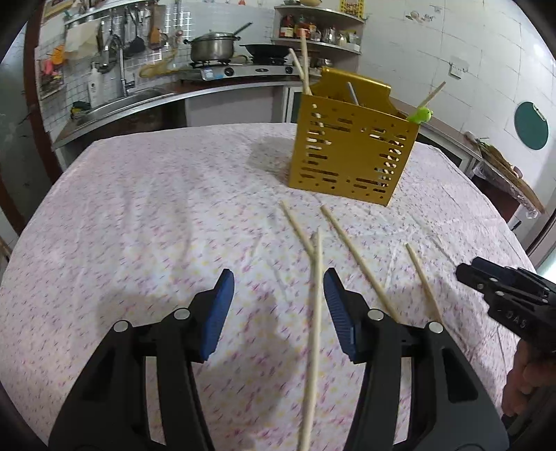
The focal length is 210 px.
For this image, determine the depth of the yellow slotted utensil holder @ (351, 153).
approx. 0.247 m
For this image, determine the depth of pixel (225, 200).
approx. 0.259 m
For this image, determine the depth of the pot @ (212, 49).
approx. 0.803 m
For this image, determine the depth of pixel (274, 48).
approx. 1.005 m
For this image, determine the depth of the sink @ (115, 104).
approx. 0.739 m
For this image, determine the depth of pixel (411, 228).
approx. 0.258 m
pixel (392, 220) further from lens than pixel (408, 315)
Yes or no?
yes
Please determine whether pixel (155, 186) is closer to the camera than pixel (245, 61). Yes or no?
yes
